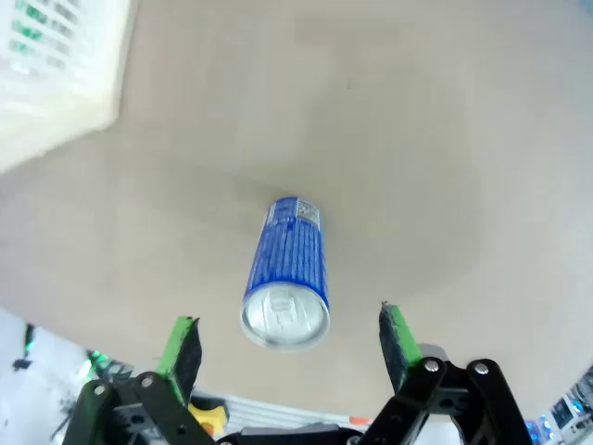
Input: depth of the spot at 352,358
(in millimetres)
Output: Its depth is about 375 millimetres.
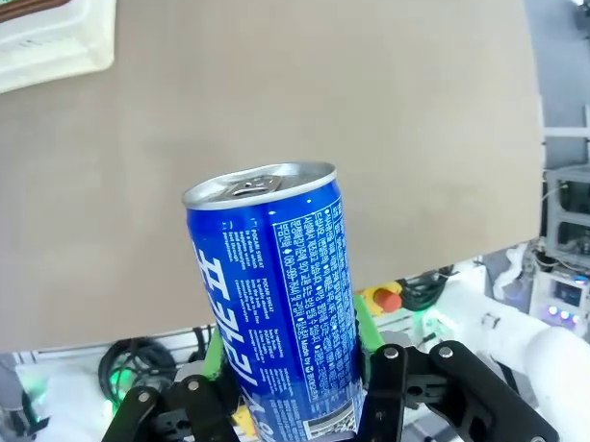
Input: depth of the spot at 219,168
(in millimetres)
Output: Its depth is about 420 millimetres.
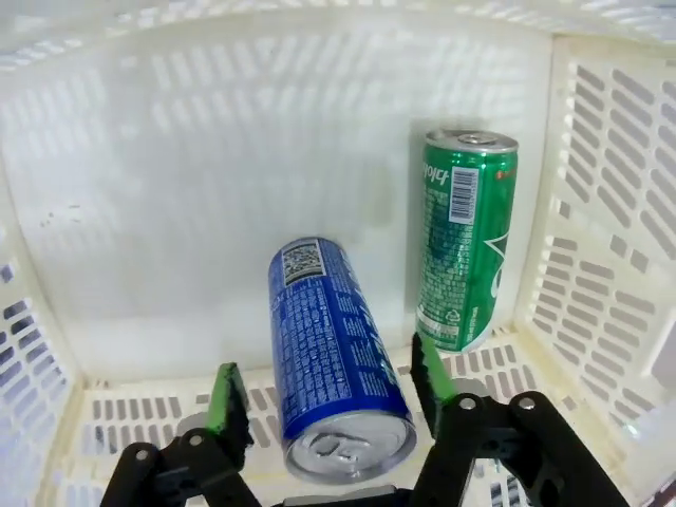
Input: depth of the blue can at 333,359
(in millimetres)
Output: Its depth is about 143 millimetres.
